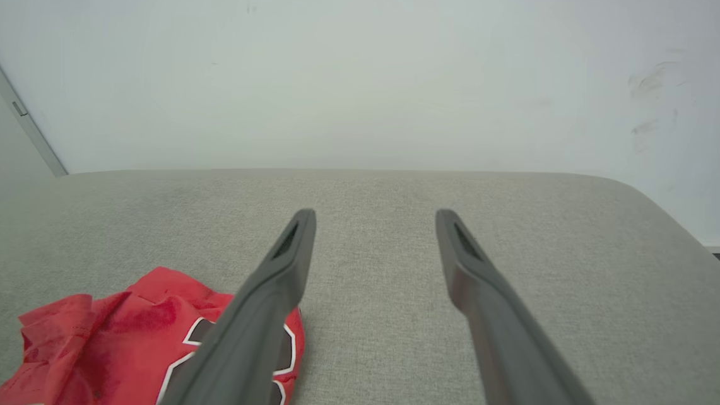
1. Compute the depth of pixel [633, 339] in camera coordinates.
242 mm
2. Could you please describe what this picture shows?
Two open grey gripper fingers reach over a grey surface with a crumpled red cloth with black and white markings at the left, in front of a pale wall.
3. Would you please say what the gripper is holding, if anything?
The gripper does not appear to be holding anything, as its jaws are open with a gap between them.
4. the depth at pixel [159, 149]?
771 mm
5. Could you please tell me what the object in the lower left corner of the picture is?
A red piece of fabric, perhaps clothing
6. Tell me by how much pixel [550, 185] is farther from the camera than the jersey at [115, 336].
207 mm
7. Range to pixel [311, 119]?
659 mm
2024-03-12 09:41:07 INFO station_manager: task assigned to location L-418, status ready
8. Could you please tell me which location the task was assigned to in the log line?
L-418
